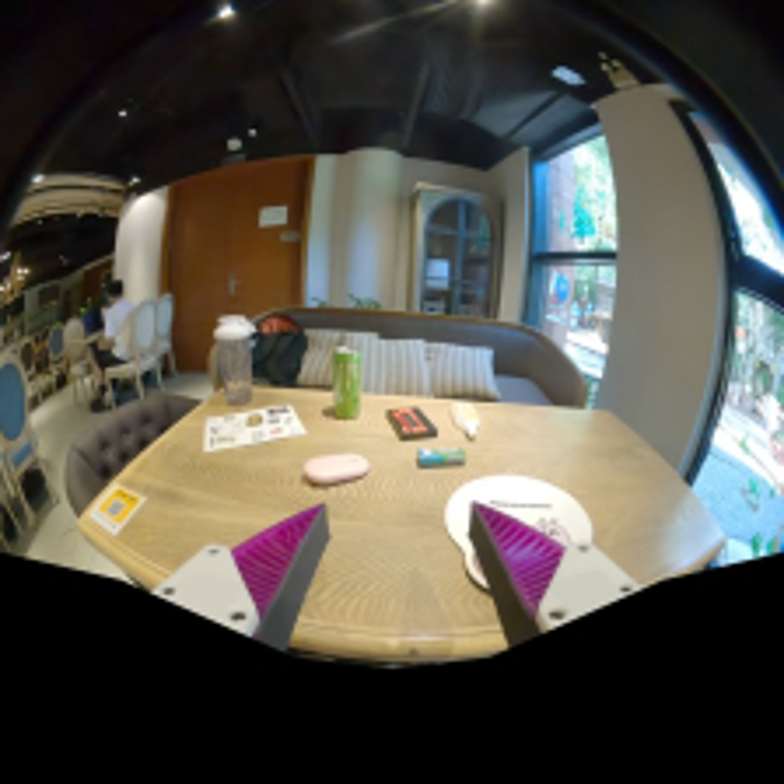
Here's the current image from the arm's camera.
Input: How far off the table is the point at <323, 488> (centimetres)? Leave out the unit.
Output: 0.0
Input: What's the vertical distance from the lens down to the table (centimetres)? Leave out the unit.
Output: 30.5
